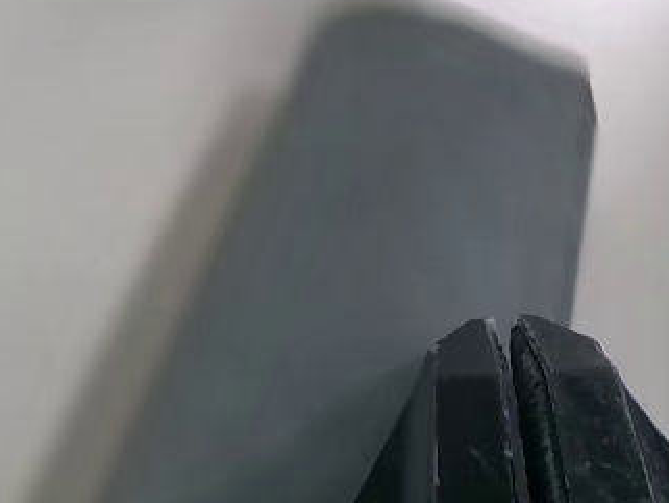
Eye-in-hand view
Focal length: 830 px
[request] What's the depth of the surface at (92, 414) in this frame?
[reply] 130 mm
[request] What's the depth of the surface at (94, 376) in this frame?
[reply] 134 mm
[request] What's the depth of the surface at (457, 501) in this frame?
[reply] 61 mm
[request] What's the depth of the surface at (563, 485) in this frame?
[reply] 62 mm
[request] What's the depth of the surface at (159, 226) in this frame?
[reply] 152 mm
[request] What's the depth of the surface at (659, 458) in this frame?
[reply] 65 mm
